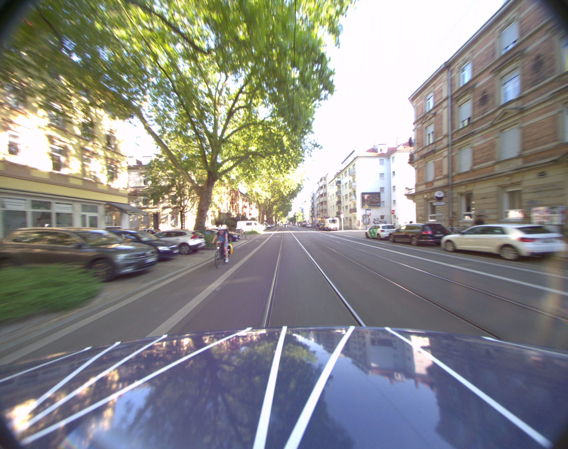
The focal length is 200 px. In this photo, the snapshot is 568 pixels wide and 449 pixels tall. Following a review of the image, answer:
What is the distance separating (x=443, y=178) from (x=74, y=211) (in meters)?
31.8

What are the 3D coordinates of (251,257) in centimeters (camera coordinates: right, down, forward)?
(-182, 164, 1070)

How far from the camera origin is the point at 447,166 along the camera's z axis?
58.5ft

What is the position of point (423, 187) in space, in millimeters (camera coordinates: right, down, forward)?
(14544, -4160, 20938)

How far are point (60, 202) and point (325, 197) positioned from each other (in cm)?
6133

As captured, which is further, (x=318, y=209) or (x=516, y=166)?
(x=318, y=209)

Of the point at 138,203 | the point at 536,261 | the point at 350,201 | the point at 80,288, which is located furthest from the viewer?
the point at 350,201

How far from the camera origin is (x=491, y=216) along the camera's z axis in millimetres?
14279

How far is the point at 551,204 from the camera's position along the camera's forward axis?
36.4 feet

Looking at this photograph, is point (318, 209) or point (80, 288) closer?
point (80, 288)

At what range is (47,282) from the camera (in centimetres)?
419

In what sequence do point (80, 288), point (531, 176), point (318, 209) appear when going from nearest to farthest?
point (80, 288) → point (531, 176) → point (318, 209)

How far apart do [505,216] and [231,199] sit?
206ft

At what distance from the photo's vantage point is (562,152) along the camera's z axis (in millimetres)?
10585

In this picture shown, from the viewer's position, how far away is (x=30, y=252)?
5849 millimetres

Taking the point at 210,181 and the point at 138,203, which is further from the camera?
the point at 138,203

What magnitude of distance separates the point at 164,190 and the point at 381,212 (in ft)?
122

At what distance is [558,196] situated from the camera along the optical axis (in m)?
10.8

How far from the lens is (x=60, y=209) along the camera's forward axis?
15350 millimetres

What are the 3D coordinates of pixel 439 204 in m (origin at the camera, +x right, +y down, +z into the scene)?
(13.91, -1.97, 17.94)

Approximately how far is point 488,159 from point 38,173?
32.0 metres

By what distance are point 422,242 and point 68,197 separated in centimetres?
2620

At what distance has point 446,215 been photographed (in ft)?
59.5
